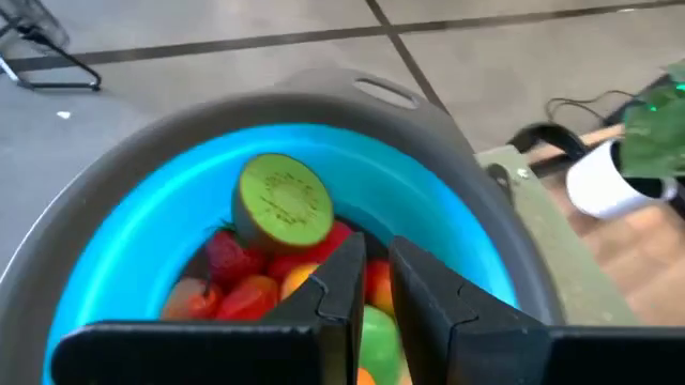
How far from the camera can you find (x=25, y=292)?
10.4cm

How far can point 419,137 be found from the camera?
0.17 m

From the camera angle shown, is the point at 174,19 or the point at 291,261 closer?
the point at 291,261

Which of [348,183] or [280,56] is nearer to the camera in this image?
[348,183]

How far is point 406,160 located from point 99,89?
163.3 cm

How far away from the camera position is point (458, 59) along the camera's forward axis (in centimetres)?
209.9

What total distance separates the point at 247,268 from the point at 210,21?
76.11 inches

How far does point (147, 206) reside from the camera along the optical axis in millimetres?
145

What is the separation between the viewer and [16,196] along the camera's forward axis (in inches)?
44.00

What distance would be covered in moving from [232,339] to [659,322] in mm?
590

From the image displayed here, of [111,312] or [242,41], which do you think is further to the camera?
[242,41]

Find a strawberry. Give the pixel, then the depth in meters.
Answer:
(224, 255), 0.170 meters

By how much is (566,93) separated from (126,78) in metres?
2.43

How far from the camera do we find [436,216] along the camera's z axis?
186mm

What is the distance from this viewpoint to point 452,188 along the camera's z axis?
0.18 m

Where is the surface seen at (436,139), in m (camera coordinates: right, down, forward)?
(0.046, -0.028, 0.173)

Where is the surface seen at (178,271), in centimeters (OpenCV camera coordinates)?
(-8.0, 3.6, 16.6)

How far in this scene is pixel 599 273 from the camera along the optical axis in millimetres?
263
